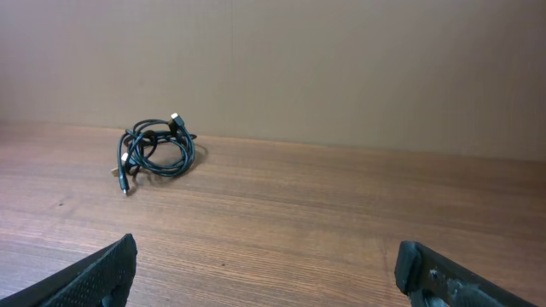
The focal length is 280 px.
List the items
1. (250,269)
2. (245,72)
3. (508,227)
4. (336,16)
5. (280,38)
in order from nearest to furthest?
(250,269), (508,227), (336,16), (280,38), (245,72)

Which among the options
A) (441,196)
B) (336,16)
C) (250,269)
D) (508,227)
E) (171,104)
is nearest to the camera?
(250,269)

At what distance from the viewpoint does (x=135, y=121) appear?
0.70 meters

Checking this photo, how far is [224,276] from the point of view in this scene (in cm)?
30.6

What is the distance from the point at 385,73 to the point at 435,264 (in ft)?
1.76

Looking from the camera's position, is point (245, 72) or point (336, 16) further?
point (245, 72)

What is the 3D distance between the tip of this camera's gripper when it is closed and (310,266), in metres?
0.25

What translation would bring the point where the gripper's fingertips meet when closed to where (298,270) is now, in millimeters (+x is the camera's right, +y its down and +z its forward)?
(32, 99, 219)

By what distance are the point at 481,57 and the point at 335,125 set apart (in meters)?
0.29

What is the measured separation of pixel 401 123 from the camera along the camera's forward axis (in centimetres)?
58.2

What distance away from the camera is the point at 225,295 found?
285 millimetres

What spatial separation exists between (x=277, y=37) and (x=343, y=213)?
1.198 ft

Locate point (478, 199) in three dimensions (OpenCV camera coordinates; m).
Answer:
(0.330, 0.075, 0.436)

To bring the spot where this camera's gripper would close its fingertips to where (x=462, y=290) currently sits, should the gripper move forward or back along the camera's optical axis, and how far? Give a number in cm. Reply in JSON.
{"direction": "back", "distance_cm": 2.9}

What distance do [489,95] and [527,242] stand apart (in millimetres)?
300

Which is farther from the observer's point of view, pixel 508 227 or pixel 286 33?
pixel 286 33

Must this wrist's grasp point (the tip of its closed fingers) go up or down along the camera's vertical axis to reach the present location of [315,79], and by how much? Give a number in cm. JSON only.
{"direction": "up", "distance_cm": 18.7}

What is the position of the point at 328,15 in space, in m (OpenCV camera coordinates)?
(0.110, -0.259, 0.520)

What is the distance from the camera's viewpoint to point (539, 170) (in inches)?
20.69

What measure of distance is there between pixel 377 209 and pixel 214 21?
1.544 ft

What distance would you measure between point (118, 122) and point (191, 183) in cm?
37.3

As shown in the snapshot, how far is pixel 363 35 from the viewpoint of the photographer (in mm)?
524

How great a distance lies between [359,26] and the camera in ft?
1.70

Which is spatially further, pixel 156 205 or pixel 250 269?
pixel 156 205

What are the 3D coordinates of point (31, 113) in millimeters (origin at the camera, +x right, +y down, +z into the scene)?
(-654, -107, 748)

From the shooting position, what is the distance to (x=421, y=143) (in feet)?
1.94

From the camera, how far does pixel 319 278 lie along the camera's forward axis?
0.998 feet
